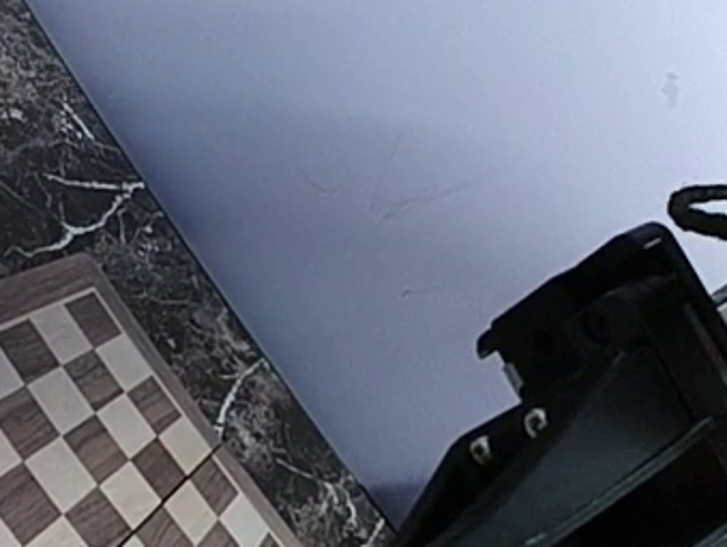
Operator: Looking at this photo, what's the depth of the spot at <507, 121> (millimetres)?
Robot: 590
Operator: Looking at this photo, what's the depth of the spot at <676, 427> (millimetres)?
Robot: 127
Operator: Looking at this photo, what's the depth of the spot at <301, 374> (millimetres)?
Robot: 676
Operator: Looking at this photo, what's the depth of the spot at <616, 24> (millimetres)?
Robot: 553
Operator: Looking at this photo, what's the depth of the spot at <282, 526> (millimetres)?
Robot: 431
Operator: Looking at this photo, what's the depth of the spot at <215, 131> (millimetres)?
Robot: 650
